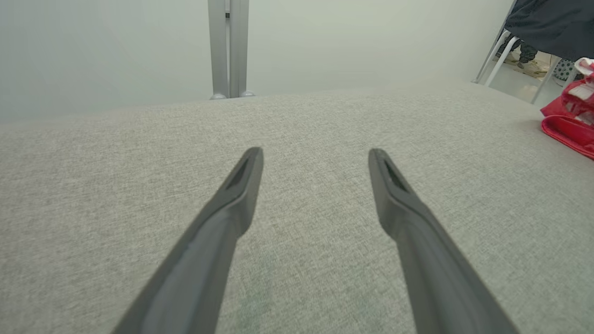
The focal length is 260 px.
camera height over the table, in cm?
Around 13.1 cm.
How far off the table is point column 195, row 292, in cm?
Around 6.9 cm.
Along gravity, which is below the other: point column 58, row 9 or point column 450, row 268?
Point column 58, row 9.
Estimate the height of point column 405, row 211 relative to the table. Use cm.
Around 7.6 cm.
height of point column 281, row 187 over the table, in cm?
Around 0.0 cm.
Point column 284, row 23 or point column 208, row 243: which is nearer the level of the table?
Point column 284, row 23.
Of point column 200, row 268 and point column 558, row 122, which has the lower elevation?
Point column 558, row 122.
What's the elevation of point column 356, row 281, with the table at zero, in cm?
Around 0.0 cm.
